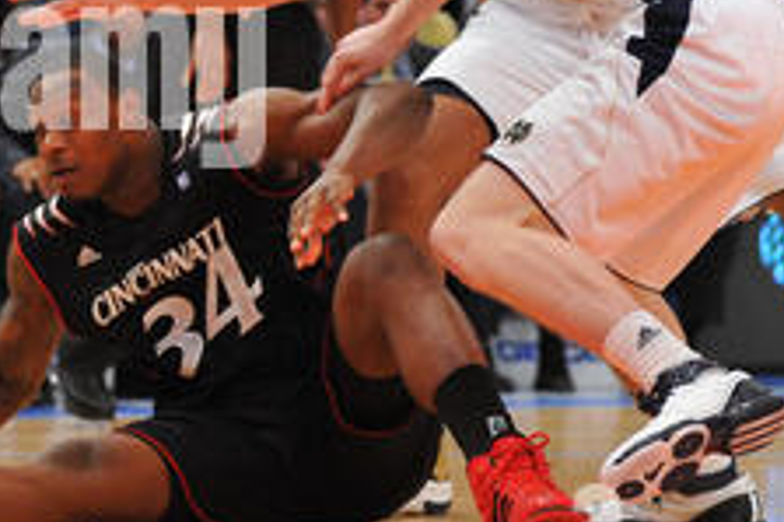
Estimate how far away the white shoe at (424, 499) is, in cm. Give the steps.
Opposite edges: (397, 511), (449, 511)
Physical size parallel to the image plane ≈ 11.2 cm
Apparent size = 449 − 397 = 52 px
Focal length ≈ 2350 px
Depth = focal length × physical size ÷ apparent size = 2350 × 11.2 ÷ 52 = 506.2 cm
